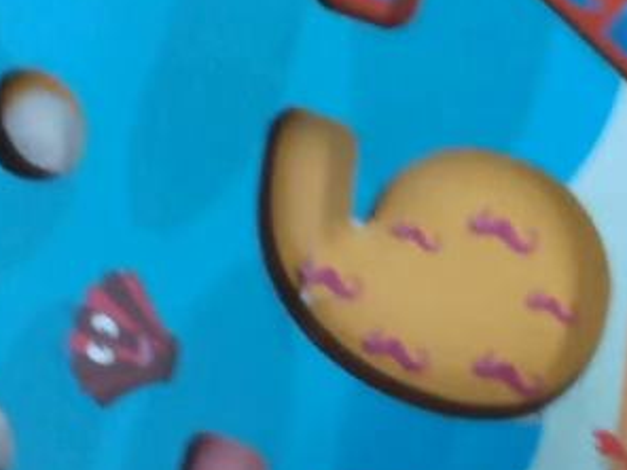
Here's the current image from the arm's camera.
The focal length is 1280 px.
Operator: What's the camera depth reading for the spot at x=265, y=303?
A: 13.8 centimeters
B: 22.9 centimeters
Robot: A
Operator: What depth does the camera see the spot at x=460, y=356 at?
A: 13.4 centimeters
B: 23.8 centimeters
C: 42.0 centimeters
D: 74.2 centimeters
Robot: A
Operator: The spot at x=558, y=333 is how far from the camera?
A: 69.9 centimeters
B: 13.0 centimeters
C: 22.8 centimeters
D: 39.9 centimeters
Robot: B
Operator: Guess how far the spot at x=329, y=83 is from the lens.
A: 12.9 centimeters
B: 7.1 centimeters
Robot: A
